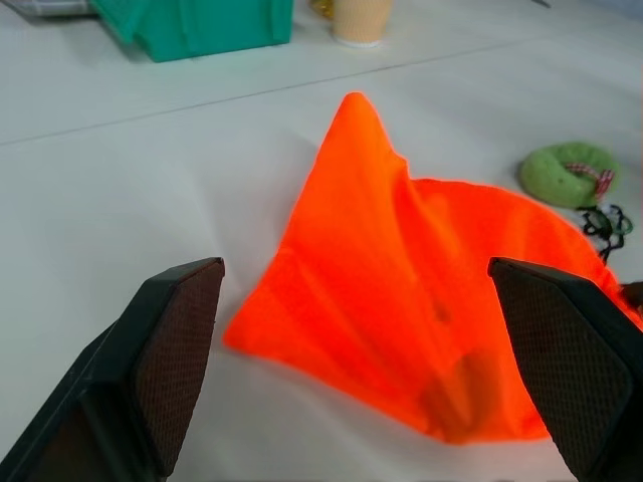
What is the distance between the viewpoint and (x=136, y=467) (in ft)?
0.21

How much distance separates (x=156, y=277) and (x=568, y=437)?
3.34 inches

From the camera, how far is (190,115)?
29.3 cm

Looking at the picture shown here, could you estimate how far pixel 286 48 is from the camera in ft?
1.29

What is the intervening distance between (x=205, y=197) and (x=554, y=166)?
228 millimetres

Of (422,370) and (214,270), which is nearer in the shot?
(214,270)

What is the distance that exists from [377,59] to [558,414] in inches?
15.20

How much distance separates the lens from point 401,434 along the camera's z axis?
5.50 inches

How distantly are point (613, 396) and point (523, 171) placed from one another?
24.5cm

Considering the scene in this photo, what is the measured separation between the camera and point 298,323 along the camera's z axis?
163 mm

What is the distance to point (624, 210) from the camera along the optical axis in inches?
10.24

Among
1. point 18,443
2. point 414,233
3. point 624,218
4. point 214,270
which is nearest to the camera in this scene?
point 18,443

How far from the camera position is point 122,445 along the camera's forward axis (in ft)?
0.20

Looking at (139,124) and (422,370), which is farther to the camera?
(139,124)

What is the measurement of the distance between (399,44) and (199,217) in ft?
1.07

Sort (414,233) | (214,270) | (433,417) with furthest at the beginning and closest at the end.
(414,233)
(433,417)
(214,270)

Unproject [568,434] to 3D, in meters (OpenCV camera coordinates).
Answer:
(0.045, 0.035, 0.071)

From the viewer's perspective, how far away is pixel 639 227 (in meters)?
0.25

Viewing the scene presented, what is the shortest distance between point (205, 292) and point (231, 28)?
35.2cm

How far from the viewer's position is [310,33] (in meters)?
0.43

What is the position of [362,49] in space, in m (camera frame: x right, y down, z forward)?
(0.043, -0.200, 0.408)

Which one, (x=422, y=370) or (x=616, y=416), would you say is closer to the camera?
(x=616, y=416)

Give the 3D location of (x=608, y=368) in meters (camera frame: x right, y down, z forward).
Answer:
(0.045, 0.020, 0.061)
